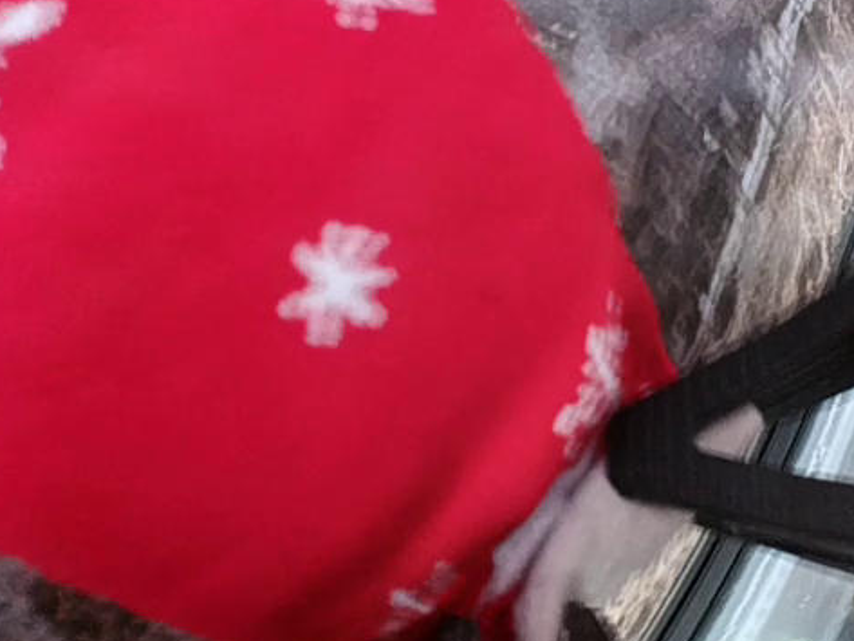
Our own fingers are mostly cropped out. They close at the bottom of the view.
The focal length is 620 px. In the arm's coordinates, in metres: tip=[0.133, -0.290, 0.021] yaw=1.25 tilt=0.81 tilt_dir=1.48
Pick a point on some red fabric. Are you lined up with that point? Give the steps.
Red fabric: at (241, 481)
Spot straight below the gripper: (521, 631)
Gap right in the picture: about -0.036 m
Gap up in the picture: about 0.041 m
Picture right, in the arm's axes = (cos(yaw), sin(yaw)) = (cos(1.25), sin(1.25)) = (0.315, 0.949)
Picture up, in the arm's axes = (-sin(yaw), cos(yaw)) = (-0.949, 0.315)
Move = gap right * picture right + gap up * picture up = -0.036 * (0.315, 0.949) + 0.041 * (-0.949, 0.315) = (-0.050, -0.021) m
Goal = tip + move = (0.133, -0.290) + (-0.050, -0.021) = (0.083, -0.311) m
Length of the move = sqrt((-0.050)^2 + (-0.021)^2) = 0.054 m
Lined up (within 0.02 m)? 0.054 >= 0.02, so no
